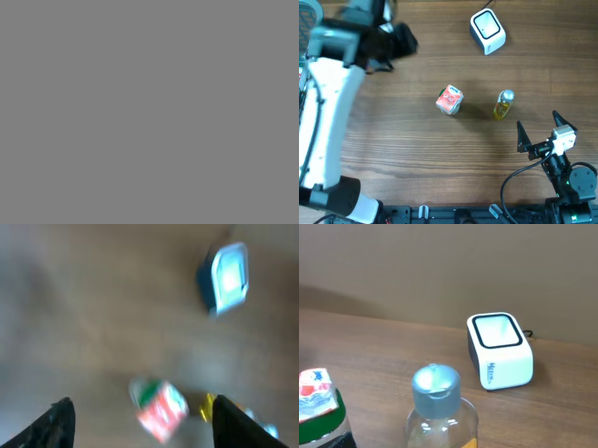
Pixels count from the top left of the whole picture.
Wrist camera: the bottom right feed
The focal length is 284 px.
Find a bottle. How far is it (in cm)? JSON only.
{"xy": [441, 444], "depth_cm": 18.5}
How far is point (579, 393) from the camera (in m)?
0.449
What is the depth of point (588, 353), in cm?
57.7
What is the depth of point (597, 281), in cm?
55.1
